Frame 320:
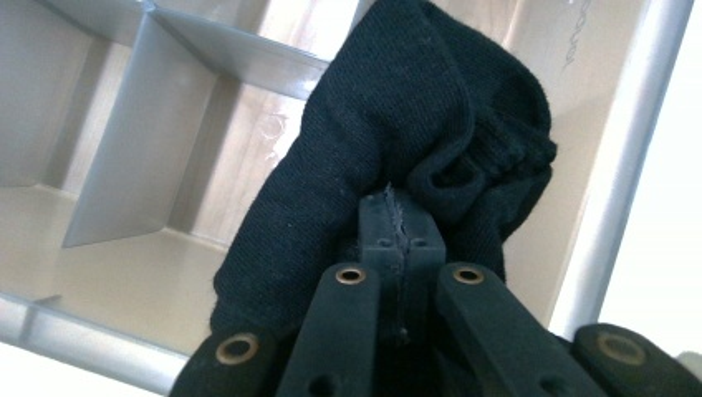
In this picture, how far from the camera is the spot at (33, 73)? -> 13.6 centimetres
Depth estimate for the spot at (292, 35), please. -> 15.2 centimetres
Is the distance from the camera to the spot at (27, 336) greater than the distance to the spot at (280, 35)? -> No
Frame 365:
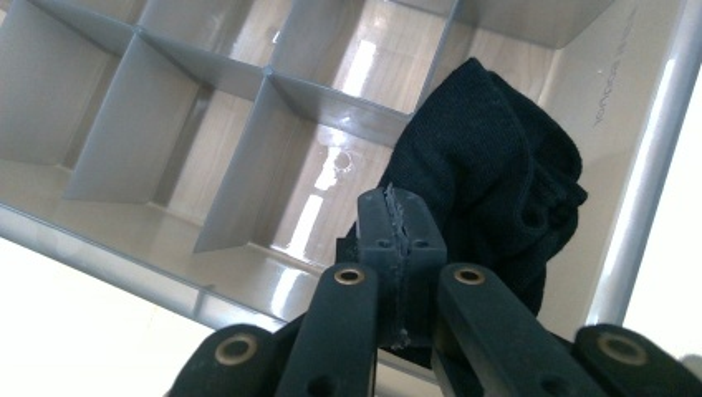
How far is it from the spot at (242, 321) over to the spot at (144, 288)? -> 3.1 centimetres
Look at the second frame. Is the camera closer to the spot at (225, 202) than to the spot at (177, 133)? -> Yes
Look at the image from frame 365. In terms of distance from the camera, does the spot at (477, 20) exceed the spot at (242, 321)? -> Yes
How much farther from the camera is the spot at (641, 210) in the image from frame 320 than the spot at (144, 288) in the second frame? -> 4.3 centimetres
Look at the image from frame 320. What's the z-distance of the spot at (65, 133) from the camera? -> 15.4 centimetres
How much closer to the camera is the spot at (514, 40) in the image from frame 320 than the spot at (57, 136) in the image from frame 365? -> 4.3 centimetres
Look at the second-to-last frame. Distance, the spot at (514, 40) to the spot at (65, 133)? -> 19.3 centimetres
